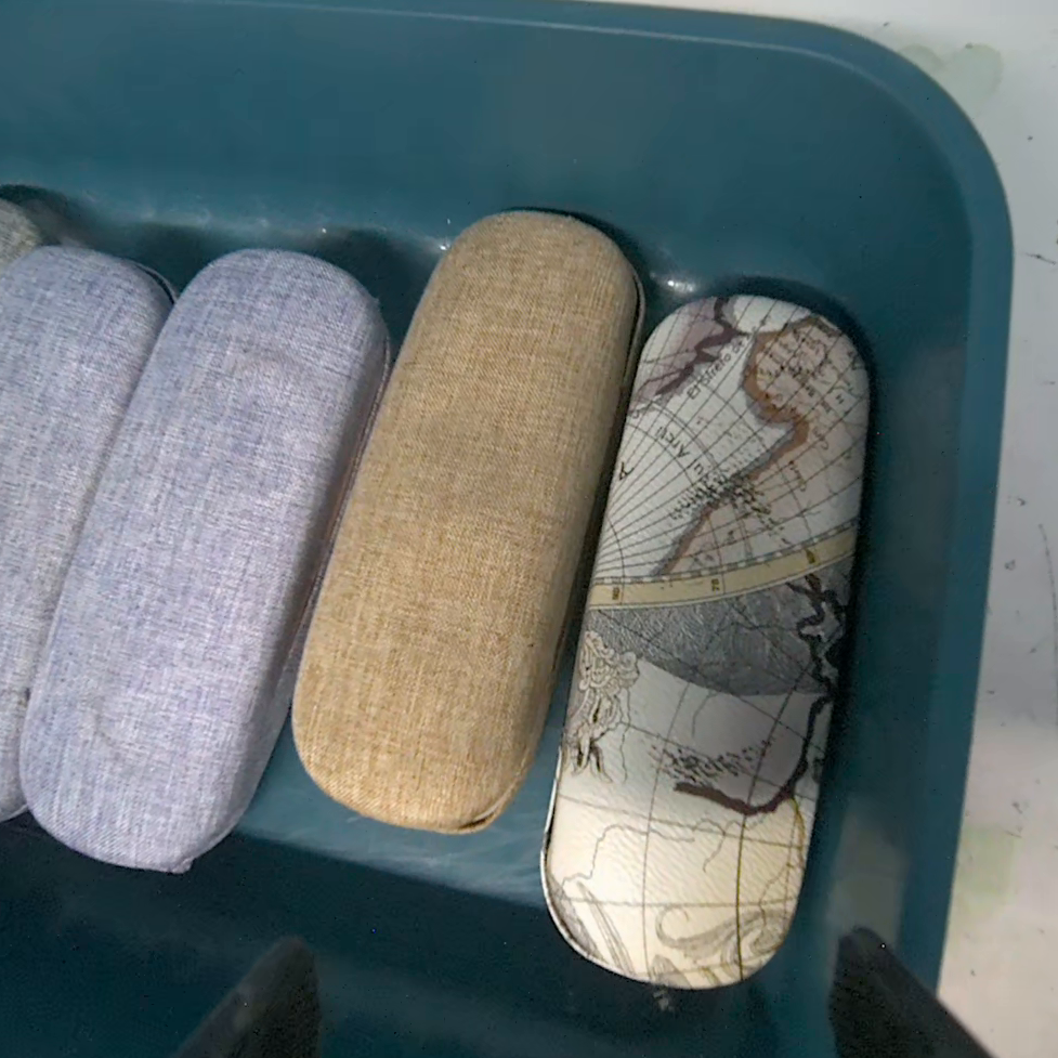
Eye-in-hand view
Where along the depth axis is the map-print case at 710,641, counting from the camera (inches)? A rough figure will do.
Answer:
~7 inches
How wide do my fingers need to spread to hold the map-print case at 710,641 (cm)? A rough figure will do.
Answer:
~6 centimetres
